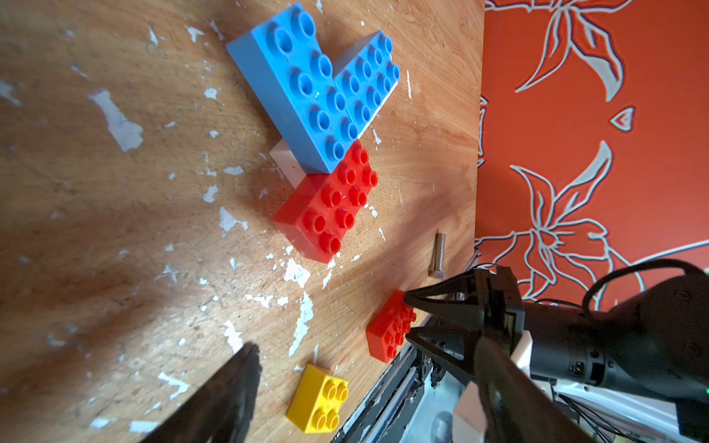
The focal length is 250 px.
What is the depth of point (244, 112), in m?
0.128
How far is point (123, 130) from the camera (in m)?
0.091
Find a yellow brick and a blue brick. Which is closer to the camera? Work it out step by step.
Yellow brick: at (321, 392), depth ≈ 16.3 cm
Blue brick: at (284, 65), depth ≈ 10.1 cm
Depths: 10.1 < 16.3
Closer to the camera: blue brick
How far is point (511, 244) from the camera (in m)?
0.616
